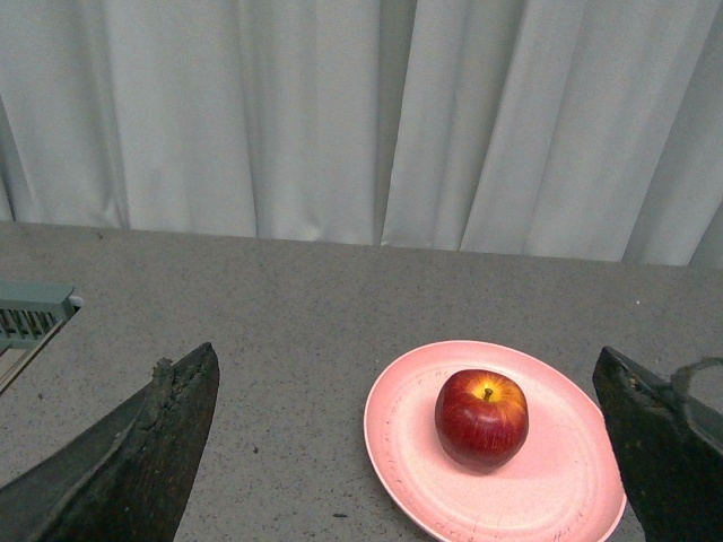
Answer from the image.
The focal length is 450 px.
**Question:** Find the distance between the apple and the camera. Tell me briefly.
**Answer:** From the lens, the apple is about 36.1 centimeters away.

**Question:** how far forward along the gripper's axis is the plate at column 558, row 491 relative to the finger tips
Use a full sentence.
**Answer:** The along-axis distance from the fingertips to the plate works out to 15.6 centimeters.

**Question:** distance left right from fingers to the plate? Use a full sentence.
**Answer:** Compared with the fingertips, the plate sits off to the side by 15.6 centimeters right.

**Question:** In the camera on the hand, the apple is how much up or down from the gripper center line? Use a full sentence.
**Answer:** In the eye-in-hand camera, the up/down gap between the gripper's aim and the apple is 20.5 centimeters down.

